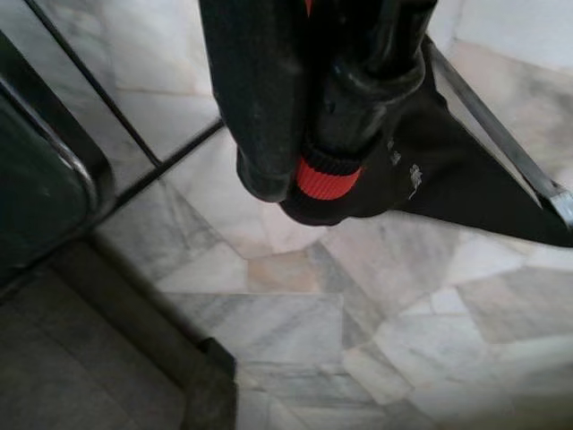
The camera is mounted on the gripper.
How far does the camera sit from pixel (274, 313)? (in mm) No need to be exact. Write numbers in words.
nine hundred twenty-three millimetres
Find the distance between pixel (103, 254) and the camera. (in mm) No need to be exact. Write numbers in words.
eight hundred eighty-five millimetres
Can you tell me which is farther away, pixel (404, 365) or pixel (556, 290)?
pixel (404, 365)
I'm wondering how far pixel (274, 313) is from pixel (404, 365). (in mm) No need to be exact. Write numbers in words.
three hundred eighty-seven millimetres
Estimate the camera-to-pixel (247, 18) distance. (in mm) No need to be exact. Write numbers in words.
seventy millimetres
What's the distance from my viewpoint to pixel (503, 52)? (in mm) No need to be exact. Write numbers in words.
five hundred eighty-two millimetres
